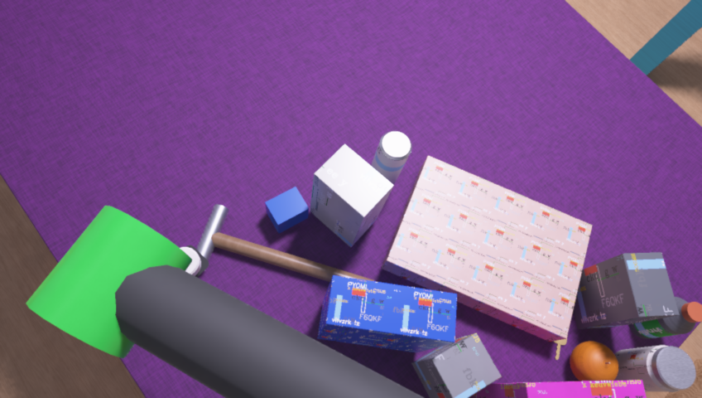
Operator: Distance from the jar @ (656, 368) to the can @ (391, 155)?
[A] 50.4 cm [B] 93.3 cm
Robot: A
Operator: What's the distance from my viewpoint to the jar @ (656, 368)?
[A] 72.6 cm [B] 580.8 cm [C] 145.2 cm [D] 290.4 cm
Robot: A
Operator: Is the surface at (320, 125) more remote from the camera than the can @ (391, 155)?
[A] No [B] Yes
Robot: B
